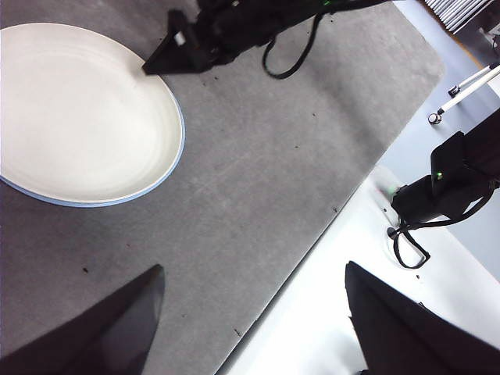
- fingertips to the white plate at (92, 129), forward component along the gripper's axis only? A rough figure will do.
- 25 cm
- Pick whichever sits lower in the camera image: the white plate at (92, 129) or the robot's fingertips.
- the robot's fingertips
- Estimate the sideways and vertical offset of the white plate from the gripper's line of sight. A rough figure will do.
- left 17 cm / up 0 cm
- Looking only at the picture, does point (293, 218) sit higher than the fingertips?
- yes
